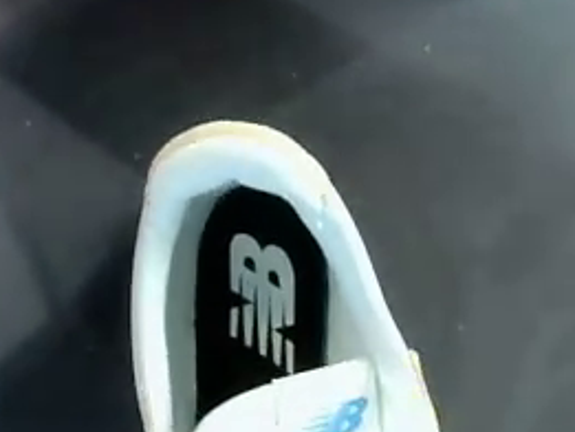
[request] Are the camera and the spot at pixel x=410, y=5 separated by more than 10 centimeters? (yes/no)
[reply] yes
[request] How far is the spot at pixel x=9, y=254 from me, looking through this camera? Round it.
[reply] 24 centimeters
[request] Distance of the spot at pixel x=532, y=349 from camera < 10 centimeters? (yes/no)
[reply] no
